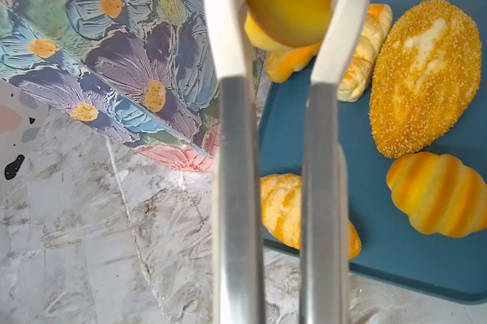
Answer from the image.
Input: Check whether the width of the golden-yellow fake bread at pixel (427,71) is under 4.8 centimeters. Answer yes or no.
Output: no
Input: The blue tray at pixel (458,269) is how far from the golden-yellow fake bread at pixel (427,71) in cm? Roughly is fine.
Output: 17 centimeters
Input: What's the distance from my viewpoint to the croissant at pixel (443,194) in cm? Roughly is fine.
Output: 26 centimeters
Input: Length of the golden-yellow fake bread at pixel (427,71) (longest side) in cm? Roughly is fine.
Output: 16 centimeters
